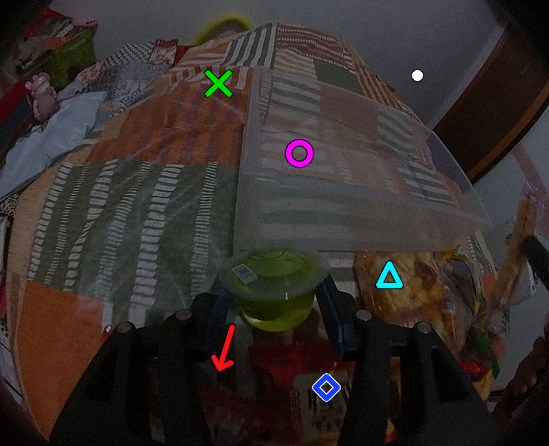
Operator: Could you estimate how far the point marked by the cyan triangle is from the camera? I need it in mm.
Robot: 123 mm.
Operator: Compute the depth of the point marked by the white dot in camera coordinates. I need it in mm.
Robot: 1181 mm.
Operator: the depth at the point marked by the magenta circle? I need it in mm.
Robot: 214 mm.
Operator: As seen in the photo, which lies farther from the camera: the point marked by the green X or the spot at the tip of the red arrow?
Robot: The point marked by the green X.
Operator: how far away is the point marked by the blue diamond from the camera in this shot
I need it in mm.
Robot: 84 mm.
